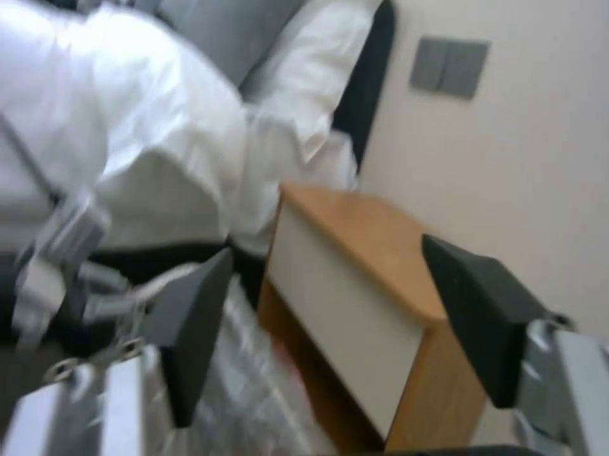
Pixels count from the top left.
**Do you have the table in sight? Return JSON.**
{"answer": true}

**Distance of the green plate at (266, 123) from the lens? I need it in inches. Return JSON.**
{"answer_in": null}

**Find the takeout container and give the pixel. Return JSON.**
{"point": null}

